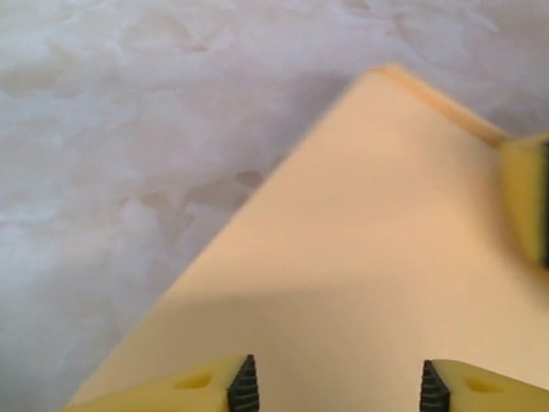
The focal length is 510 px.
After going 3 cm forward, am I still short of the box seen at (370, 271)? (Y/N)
Y
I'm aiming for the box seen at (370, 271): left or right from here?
right
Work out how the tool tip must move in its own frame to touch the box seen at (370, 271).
1.0 cm to the right; 2.3 cm down; 7.0 cm forward
